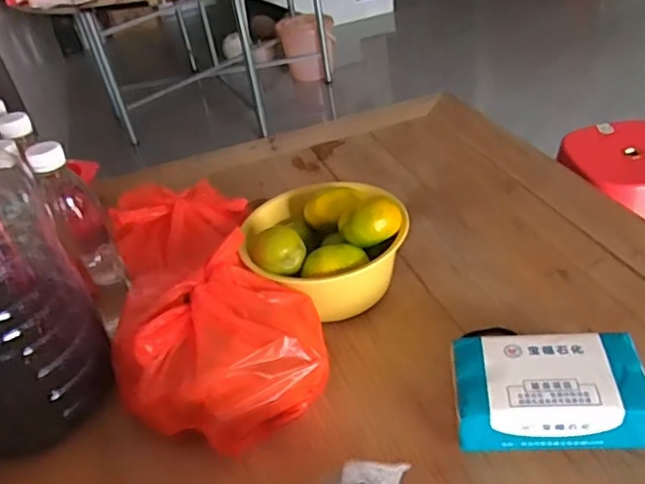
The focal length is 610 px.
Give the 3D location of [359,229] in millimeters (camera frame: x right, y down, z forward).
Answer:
(39, -13, 635)

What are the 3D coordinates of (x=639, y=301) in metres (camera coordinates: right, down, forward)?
(0.328, 0.061, 0.613)

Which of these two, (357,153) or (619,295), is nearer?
(619,295)

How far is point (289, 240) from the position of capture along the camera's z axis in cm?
63.3

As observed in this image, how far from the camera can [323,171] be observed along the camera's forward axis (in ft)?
3.15

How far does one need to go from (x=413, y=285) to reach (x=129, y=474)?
0.35 meters

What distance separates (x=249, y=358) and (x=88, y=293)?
0.20 m

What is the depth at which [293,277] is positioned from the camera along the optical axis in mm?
633

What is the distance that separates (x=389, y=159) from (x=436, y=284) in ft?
1.01

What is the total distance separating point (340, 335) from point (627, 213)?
39.8 centimetres

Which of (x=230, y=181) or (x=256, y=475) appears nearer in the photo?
(x=256, y=475)

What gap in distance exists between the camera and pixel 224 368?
529mm

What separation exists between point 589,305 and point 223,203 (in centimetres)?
44.1

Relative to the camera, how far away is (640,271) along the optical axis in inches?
25.96

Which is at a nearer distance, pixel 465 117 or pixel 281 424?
pixel 281 424

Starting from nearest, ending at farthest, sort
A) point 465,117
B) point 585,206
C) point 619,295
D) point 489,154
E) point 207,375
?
point 207,375
point 619,295
point 585,206
point 489,154
point 465,117

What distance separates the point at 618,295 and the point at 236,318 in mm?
396

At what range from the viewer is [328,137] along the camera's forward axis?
1043 millimetres

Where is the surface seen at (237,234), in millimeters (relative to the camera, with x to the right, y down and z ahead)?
(-88, -8, 643)

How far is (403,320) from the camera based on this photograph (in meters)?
0.66

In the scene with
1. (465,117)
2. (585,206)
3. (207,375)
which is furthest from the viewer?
(465,117)

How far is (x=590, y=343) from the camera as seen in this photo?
0.52 m

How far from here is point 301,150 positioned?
1024 mm
